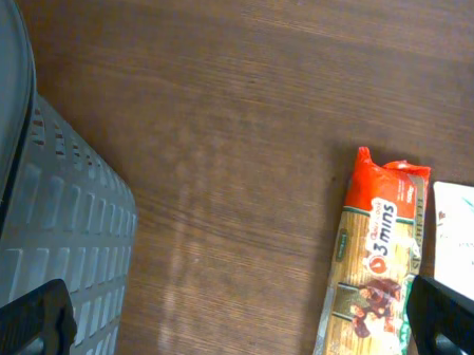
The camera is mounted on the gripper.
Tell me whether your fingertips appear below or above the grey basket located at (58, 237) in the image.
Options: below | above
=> below
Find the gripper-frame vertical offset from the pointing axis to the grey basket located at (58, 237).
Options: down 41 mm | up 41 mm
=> down 41 mm
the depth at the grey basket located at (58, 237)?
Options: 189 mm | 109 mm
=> 189 mm
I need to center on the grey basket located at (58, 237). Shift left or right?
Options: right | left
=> left
